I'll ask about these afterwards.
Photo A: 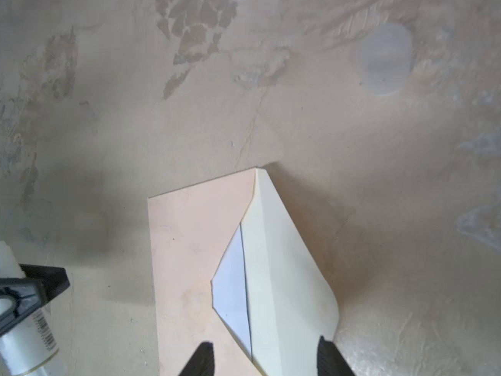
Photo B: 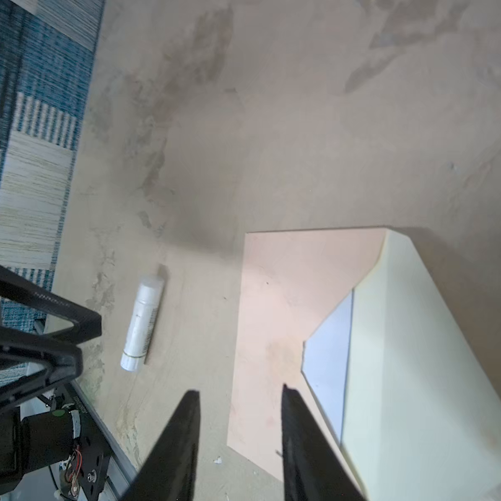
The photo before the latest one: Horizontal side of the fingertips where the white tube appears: left
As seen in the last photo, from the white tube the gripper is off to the right.
